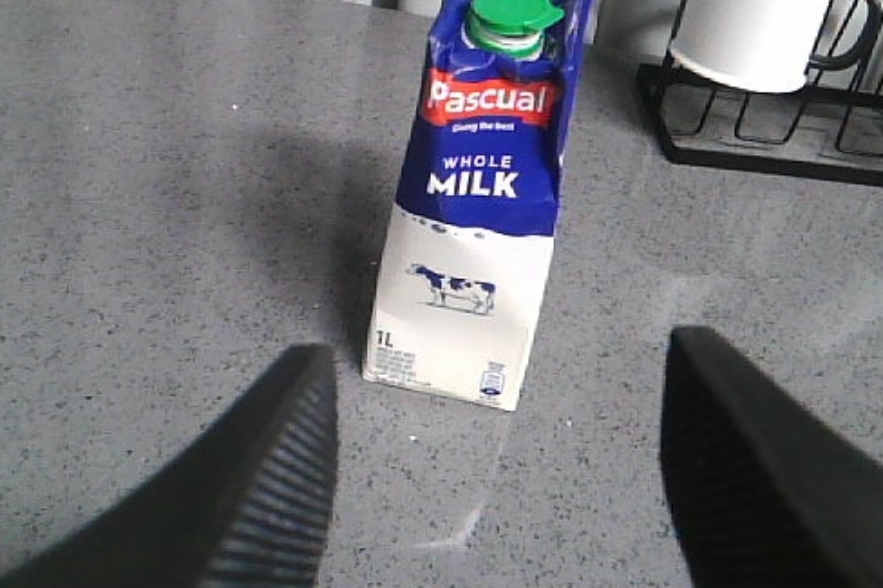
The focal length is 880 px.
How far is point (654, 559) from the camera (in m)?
0.37
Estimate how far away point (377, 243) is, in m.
0.51
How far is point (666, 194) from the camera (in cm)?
61.4
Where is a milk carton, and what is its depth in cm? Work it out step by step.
Position in the image: (478, 194)
Opposite edges: (405, 156), (557, 188)
Size in pixels = √((557 - 405)² + (188 - 156)²) = 155 px
Physical size ≈ 6.2 cm
Distance = focal length × physical size / size in pixels = 880 × 6.2 / 155 = 35.2 cm
